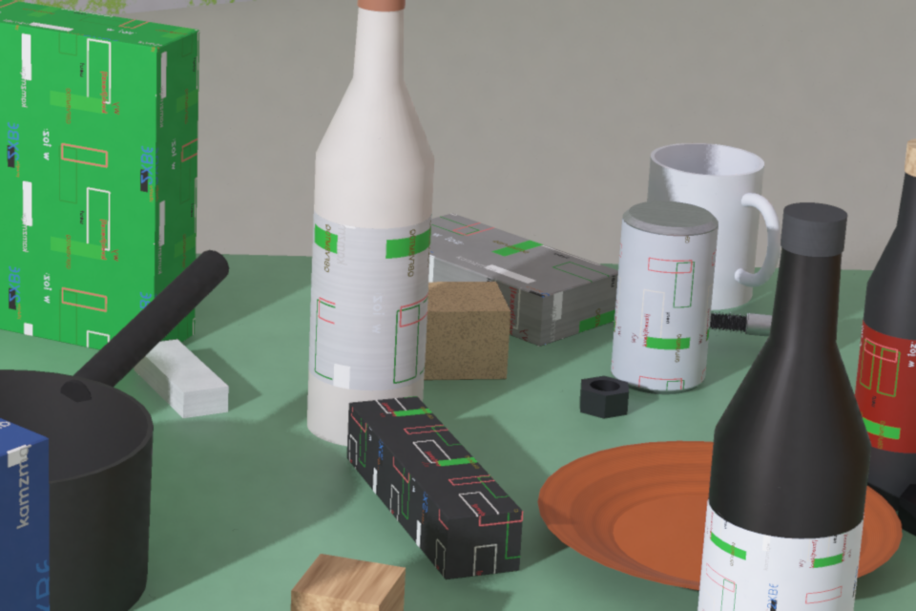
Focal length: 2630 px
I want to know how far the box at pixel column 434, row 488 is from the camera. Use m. 1.56 m.
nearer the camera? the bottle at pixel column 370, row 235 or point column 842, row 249 Point column 842, row 249.
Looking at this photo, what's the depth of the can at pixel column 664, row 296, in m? 1.79 m.
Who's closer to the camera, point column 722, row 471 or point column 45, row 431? Point column 722, row 471.
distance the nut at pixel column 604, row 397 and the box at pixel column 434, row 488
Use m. 0.25 m.
